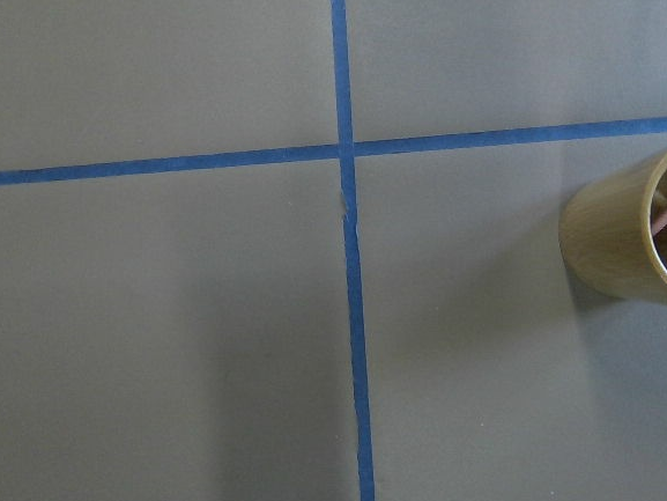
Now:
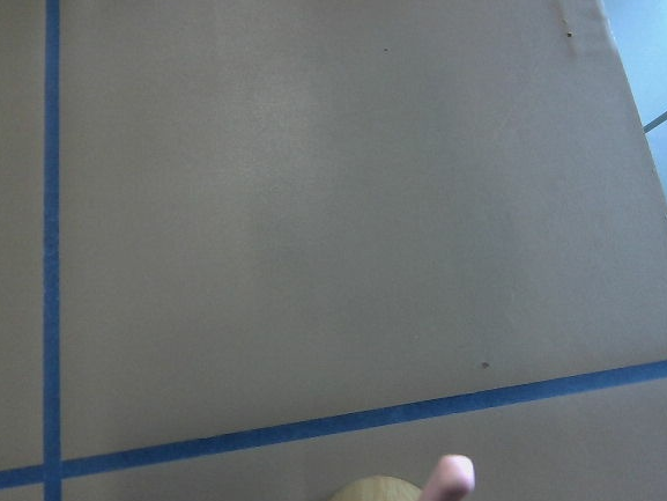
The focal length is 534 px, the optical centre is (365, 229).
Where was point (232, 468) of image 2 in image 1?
[499, 158]
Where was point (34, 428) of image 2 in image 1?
[329, 115]
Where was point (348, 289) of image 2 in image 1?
[609, 13]
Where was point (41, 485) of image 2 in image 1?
[337, 160]
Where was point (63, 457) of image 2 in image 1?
[354, 139]
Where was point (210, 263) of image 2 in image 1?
out of view
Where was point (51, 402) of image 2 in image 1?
[343, 94]
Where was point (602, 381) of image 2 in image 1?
out of view
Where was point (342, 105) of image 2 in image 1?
out of view
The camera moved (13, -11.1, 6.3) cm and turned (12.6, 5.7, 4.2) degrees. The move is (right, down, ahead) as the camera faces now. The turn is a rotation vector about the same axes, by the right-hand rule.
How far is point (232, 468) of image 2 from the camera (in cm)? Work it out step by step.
Same point in image 1: (499, 158)
Lens distortion: small
Without the rotation = (499, 158) rotated by (-12.6, -5.7, -4.2) degrees = (442, 269)
Parallax in x = 442 - 232 = 210 px
Pixels from centre = 442 - 365 = 77 px
Depth = (focal length · move right - pixels from centre · move ahead) / parallax = (534 · 13 - 77 · 6.3) / 210 = (6942 - 485.1) / 210 = 6456.9 / 210 = 30.7 cm
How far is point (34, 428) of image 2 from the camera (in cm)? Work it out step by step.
Same point in image 1: (329, 115)
Lens distortion: small
Without the rotation = (329, 115) rotated by (-12.6, -5.7, -4.2) degrees = (272, 238)
Parallax in x = 272 - 34 = 238 px
Pixels from centre = 272 - 365 = -93 px
Depth = (focal length · move right - pixels from centre · move ahead) / parallax = (534 · 13 - (-93) · 6.3) / 238 = (6942 - (-585.9)) / 238 = 7527.9 / 238 = 31.6 cm
